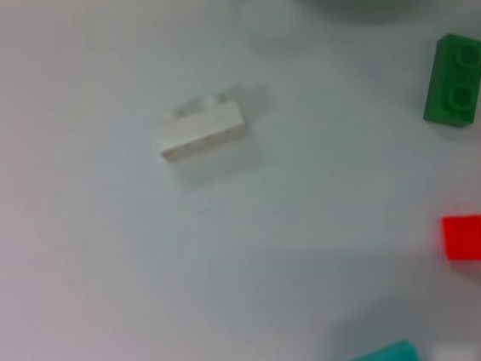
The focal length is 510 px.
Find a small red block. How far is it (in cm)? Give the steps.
Position in the image: (471, 237)
Endpoints: (468, 215), (471, 260)
Size in pixels = sqrt((471 - 468)^2 + (260 - 215)^2) = 45 px
Actual size ≈ 1.6 cm
Depth = focal length * actual size / size in pixels = 510 * 1.6 / 45 = 18.1 cm
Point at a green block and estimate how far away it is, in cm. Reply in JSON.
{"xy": [456, 79], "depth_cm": 19.7}
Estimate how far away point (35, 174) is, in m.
0.19
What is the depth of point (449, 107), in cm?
19.6
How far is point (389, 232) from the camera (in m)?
0.20
